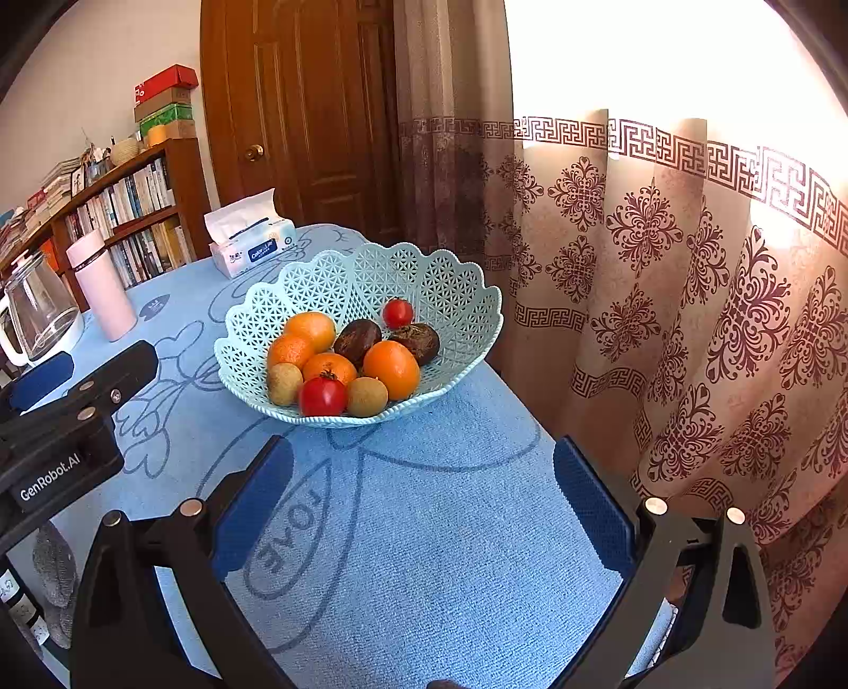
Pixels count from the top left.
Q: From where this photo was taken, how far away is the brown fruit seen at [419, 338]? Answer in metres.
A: approximately 0.245m
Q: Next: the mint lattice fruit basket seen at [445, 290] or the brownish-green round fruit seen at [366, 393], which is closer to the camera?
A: the brownish-green round fruit
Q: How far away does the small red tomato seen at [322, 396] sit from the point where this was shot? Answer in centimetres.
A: approximately 17.9cm
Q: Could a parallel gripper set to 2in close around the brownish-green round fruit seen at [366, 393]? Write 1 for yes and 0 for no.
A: 1
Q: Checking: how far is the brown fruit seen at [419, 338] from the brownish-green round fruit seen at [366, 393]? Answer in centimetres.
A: approximately 7.1cm
